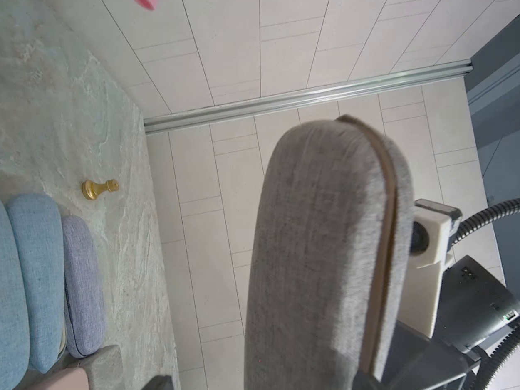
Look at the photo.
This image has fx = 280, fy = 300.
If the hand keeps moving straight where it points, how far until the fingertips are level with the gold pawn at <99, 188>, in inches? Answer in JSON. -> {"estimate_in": 13.2}
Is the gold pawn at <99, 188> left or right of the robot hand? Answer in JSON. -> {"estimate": "left"}
